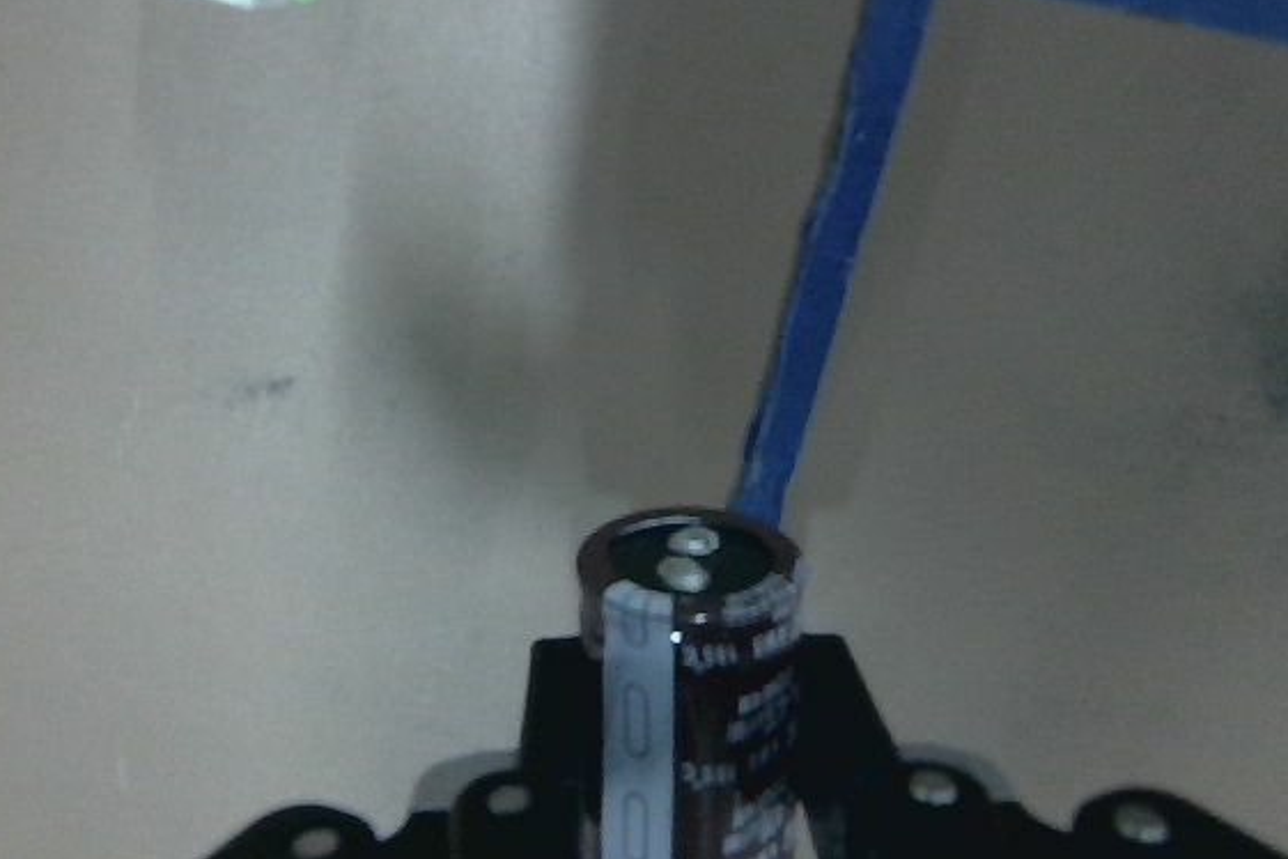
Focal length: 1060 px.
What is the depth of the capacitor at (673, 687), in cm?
13.0
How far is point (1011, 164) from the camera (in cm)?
16.1
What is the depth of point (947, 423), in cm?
17.6
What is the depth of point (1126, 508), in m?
0.180
